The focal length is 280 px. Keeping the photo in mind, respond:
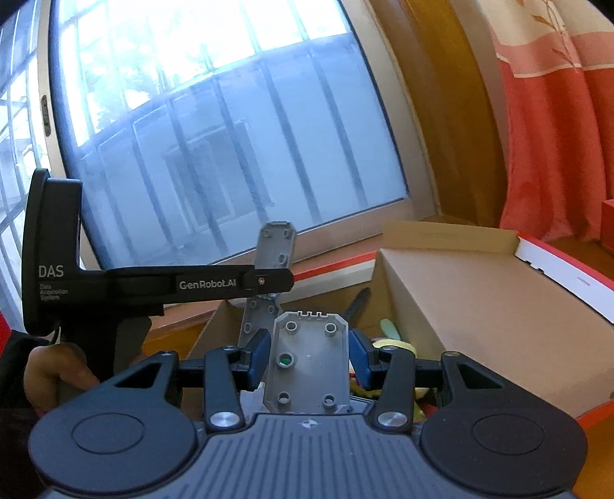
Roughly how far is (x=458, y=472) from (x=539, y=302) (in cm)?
29.7

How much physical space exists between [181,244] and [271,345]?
0.51 meters

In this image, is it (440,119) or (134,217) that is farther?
(134,217)

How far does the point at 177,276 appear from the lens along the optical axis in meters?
0.14

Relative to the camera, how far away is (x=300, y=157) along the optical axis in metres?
0.52

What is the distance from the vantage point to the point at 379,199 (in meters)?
0.54

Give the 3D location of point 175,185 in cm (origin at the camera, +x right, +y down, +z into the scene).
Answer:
(-27.0, -16.1, 51.6)

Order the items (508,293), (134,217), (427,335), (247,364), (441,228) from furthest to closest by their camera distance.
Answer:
(134,217), (441,228), (508,293), (427,335), (247,364)

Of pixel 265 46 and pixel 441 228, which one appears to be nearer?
pixel 441 228

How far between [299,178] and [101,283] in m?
0.45

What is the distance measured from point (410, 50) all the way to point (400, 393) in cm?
53.0

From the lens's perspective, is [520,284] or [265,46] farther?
[265,46]

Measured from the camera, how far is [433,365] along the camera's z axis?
8.5 cm

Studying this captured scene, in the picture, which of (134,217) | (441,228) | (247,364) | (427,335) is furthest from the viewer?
(134,217)

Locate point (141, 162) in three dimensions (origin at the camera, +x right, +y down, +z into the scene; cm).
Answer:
(-35.0, -21.5, 49.2)

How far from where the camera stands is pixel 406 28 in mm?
341

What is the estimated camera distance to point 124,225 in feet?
1.72

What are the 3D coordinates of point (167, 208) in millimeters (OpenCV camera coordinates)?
(-290, -119, 528)

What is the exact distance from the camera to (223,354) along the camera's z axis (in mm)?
89

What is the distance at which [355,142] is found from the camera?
1.662ft

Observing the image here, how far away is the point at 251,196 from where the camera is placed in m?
0.54

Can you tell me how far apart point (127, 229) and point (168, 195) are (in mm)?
127

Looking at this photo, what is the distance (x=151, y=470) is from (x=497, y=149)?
21.88 inches
